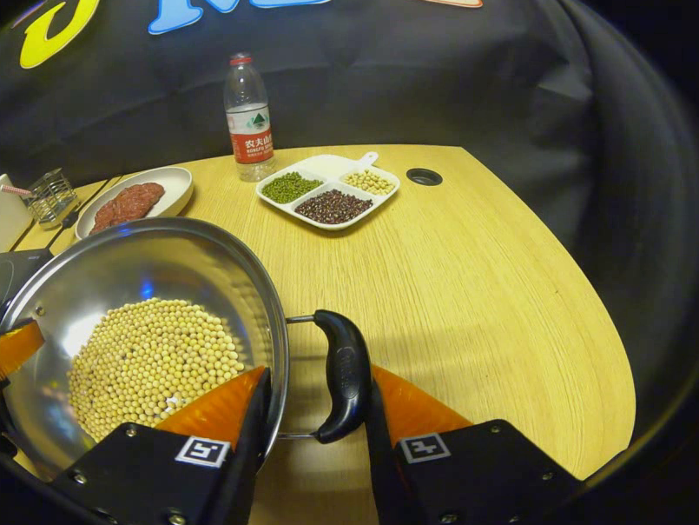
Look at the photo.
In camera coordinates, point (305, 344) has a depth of 20.0cm.
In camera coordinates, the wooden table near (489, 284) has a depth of 24.2cm.
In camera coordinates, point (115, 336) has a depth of 17.3cm.
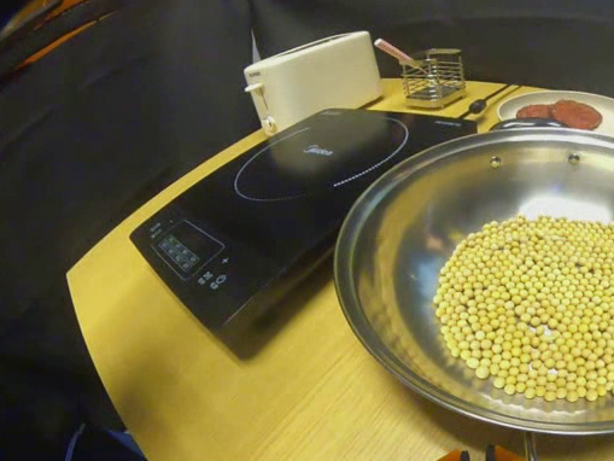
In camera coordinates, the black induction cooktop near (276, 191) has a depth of 36.4cm.
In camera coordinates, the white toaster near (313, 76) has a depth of 57.3cm.
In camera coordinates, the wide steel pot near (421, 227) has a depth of 26.8cm.
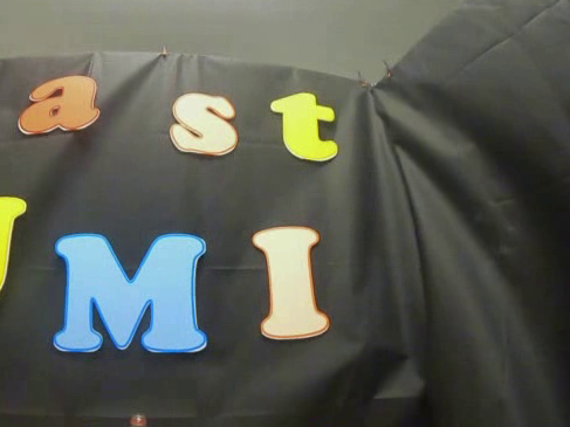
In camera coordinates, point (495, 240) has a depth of 70.3cm.
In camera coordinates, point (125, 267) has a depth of 77.6cm.
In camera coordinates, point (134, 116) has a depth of 95.6cm.
